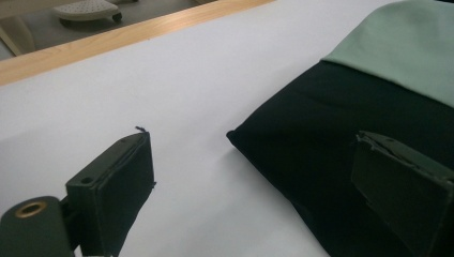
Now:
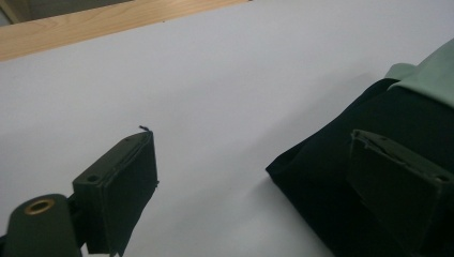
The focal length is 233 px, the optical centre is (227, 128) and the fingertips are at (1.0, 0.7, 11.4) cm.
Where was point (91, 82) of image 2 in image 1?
[90, 90]
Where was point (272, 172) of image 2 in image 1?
[230, 135]
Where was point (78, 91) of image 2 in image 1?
[79, 98]
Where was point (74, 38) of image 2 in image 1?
[75, 60]
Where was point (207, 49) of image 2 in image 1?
[186, 57]
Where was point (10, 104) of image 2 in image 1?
[24, 112]
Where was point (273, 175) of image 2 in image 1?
[231, 136]
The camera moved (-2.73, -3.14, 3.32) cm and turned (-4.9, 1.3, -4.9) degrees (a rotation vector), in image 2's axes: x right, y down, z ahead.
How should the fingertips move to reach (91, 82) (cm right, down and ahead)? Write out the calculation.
In image 1: (90, 90)
Lens distortion: small
Corrected for the turn = (90, 90) rotated by (4.9, -1.3, 4.9) degrees = (85, 56)
Disparity in y = 56 - 82 = -26 px
Pixels from centre = 56 - 128 = -72 px
Depth = (focal length * move down - pixels from centre * move ahead) / disparity = (233 * (-3.14) - (-72) * 3.32) / (-26) = (-731.62 - (-239.04)) / (-26) = -492.58 / (-26) = 18.9 cm
Right of the camera = (x - centre x) * depth / focal length = (91 - 227) * 18.9 / 233 = -11.0 cm
Down from the camera = (y - centre y) * depth / focal length = (82 - 128) * 18.9 / 233 = -3.7 cm
Offset = (right, down, depth) - fingertips = (-11.0, -3.7, 18.9) - (1.0, 0.7, 11.4) = (-12.0, -4.4, 7.5) cm
If I closed now, would that point be between the fingertips? no
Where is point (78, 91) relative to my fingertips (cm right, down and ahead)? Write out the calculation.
In image 1: (79, 98)
Lens distortion: small
Corrected for the turn = (79, 98) rotated by (4.9, -1.3, 4.9) degrees = (73, 64)
Disparity in y = 64 - 91 = -27 px
Pixels from centre = 64 - 128 = -64 px
Depth = (focal length * move down - pixels from centre * move ahead) / disparity = (233 * (-3.14) - (-64) * 3.32) / (-27) = (-731.62 - (-212.48)) / (-27) = -519.14 / (-27) = 19.2 cm
Right of the camera ≈ -12.4 cm
Down from the camera ≈ -3.1 cm
Offset = (right, down, depth) - fingertips = (-12.4, -3.1, 19.2) - (1.0, 0.7, 11.4) = (-13.4, -3.8, 7.8) cm
If I closed now, would that point be between the fingertips? no
